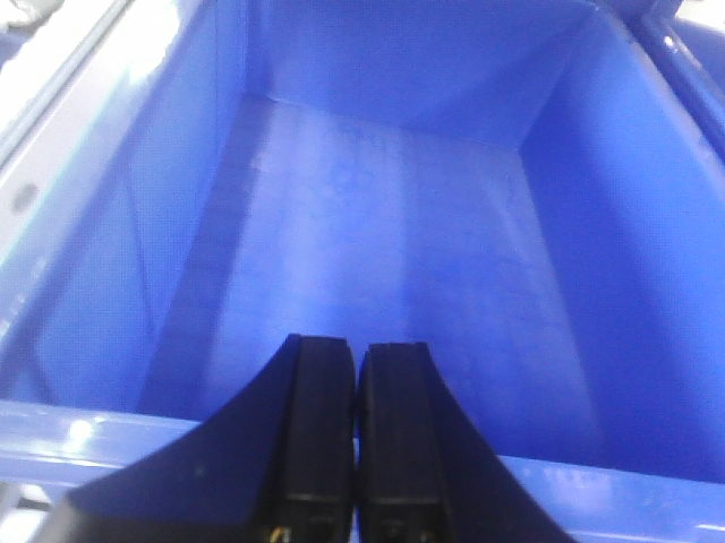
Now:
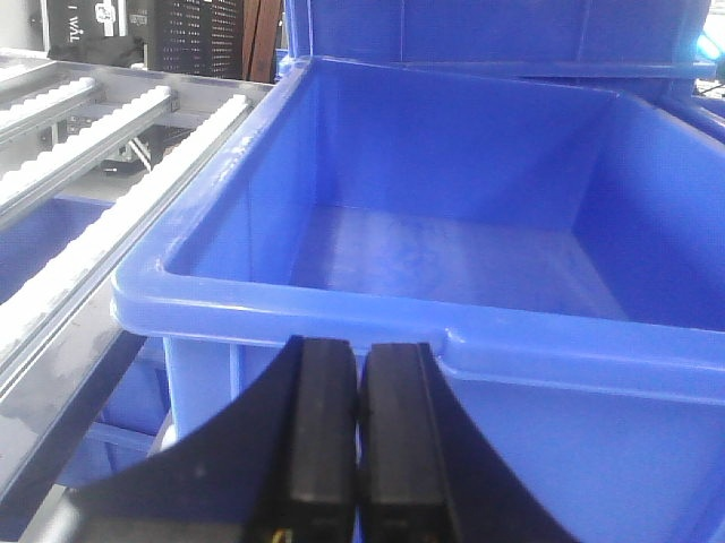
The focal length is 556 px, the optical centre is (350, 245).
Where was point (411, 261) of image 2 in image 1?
[343, 184]
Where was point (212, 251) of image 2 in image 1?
[67, 300]
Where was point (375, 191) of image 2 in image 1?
[313, 88]
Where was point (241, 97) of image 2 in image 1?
out of view
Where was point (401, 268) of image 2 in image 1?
[331, 193]
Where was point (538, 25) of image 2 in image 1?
out of view
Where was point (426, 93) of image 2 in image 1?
out of view
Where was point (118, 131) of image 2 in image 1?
out of view
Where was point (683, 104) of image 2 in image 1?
[661, 32]
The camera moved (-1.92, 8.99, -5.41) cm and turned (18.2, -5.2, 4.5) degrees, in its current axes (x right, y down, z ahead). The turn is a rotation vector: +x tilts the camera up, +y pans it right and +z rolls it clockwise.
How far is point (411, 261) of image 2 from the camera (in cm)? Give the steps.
Match in image 1: (343, 184)
Lens distortion: small
With the camera's turn undone = (343, 184) rotated by (-18.2, 5.2, -4.5) degrees = (396, 361)
Shift in y = 361 - 261 = 100 px
Pixels from centre = 361 - 245 = 116 px
Depth = (focal length × move down - pixels from centre × move ahead) / shift = (556 × 8.99 - 116 × (-5.41)) / 100 = (4998.44 - (-627.56)) / 100 = 5626 / 100 = 56.3 cm
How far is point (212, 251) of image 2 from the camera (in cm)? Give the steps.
Match in image 1: (67, 300)
Lens distortion: small
With the camera's turn undone = (67, 300) rotated by (-18.2, 5.2, -4.5) degrees = (118, 506)
Shift in y = 506 - 251 = 255 px
Pixels from centre = 506 - 245 = 261 px
Depth = (focal length × move down - pixels from centre × move ahead) / shift = (556 × 8.99 - 261 × (-5.41)) / 255 = (4998.44 - (-1412.01)) / 255 = 6410.45 / 255 = 25.1 cm
